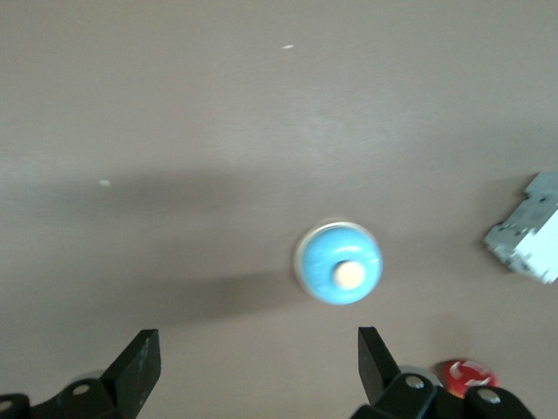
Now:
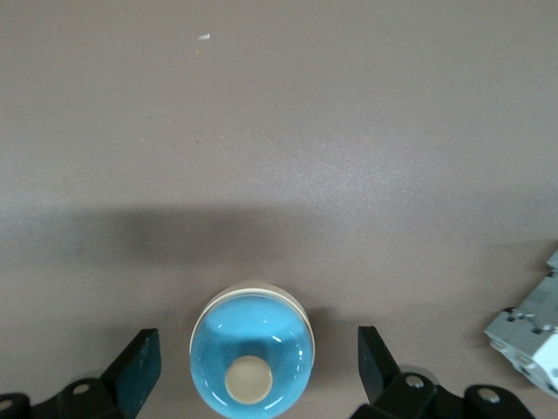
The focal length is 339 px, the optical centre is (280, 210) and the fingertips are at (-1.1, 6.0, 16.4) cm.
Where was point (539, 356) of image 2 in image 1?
[518, 247]
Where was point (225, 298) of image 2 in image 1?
[317, 232]
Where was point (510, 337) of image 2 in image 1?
[501, 239]
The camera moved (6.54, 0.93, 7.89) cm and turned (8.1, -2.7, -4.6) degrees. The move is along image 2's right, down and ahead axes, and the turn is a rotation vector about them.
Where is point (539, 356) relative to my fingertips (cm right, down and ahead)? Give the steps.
In image 1: (518, 247)
Lens distortion: small
Corrected for the turn = (518, 247) rotated by (-8.1, 2.7, 4.6) degrees = (545, 320)
Shift in y = 320 − 356 = -36 px
Pixels from centre = 320 − 210 = 110 px
Depth = (focal length × move down − pixels from centre × move ahead) / shift = (339 × 0.93 − 110 × 7.89) / (-36) = (315.27 − 867.9) / (-36) = -552.63 / (-36) = 15.4 cm
Right of the camera ≈ 11.9 cm
Down from the camera ≈ 6.7 cm
From the fingertips = (right, down, depth) − fingertips = (11.9, 6.7, 15.4) − (-1.1, 6.0, 16.4) = (13.0, 0.7, -1.0) cm
Between the fingers? no
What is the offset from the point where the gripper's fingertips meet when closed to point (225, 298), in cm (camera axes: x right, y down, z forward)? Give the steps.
In image 1: (317, 232)
Lens distortion: small
Corrected for the turn = (317, 232) rotated by (-8.1, 2.7, 4.6) degrees = (330, 285)
Shift in x = 330 − 225 = 105 px
Pixels from centre = 330 − 280 = 50 px
Depth = (focal length × move right − pixels from centre × move ahead) / shift = (339 × 6.54 − 50 × 7.89) / 105 = (2217.06 − 394.5) / 105 = 1822.56 / 105 = 17.4 cm
Right of the camera = (x − centre x) × depth / focal length = (225 − 280) × 17.4 / 339 = -2.8 cm
Down from the camera = (y − centre y) × depth / focal length = (298 − 210) × 17.4 / 339 = 4.5 cm
From the fingertips = (right, down, depth) − fingertips = (-2.8, 4.5, 17.4) − (-1.1, 6.0, 16.4) = (-1.7, -1.5, 1.0) cm
Between the fingers? maybe
